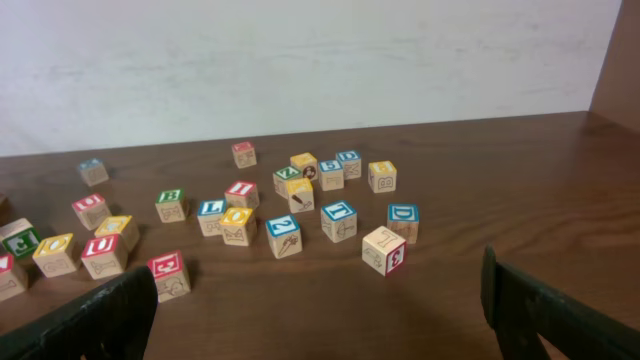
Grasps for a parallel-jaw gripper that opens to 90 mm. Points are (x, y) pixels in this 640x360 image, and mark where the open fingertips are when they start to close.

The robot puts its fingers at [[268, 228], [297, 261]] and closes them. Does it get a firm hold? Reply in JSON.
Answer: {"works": true}

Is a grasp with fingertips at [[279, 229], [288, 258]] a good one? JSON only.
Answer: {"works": true}

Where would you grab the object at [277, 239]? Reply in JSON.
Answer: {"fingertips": [[261, 251], [307, 234]]}

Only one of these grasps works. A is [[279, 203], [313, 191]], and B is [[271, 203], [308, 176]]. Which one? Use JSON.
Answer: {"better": "A", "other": "blocked"}

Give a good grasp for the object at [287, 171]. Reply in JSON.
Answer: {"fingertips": [[265, 189], [324, 197]]}

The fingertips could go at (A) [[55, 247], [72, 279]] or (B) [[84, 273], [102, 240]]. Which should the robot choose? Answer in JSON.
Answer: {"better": "A", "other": "slips"}

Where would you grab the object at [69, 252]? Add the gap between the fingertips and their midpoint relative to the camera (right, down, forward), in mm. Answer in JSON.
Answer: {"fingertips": [[36, 267], [90, 256]], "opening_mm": 52, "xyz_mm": [-270, 89, 343]}

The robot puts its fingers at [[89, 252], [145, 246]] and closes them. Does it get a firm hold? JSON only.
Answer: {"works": true}

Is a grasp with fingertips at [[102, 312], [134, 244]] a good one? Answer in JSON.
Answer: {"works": false, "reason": "finger_hits_object"}

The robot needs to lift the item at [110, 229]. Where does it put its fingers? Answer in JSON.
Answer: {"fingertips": [[112, 281], [140, 224]]}

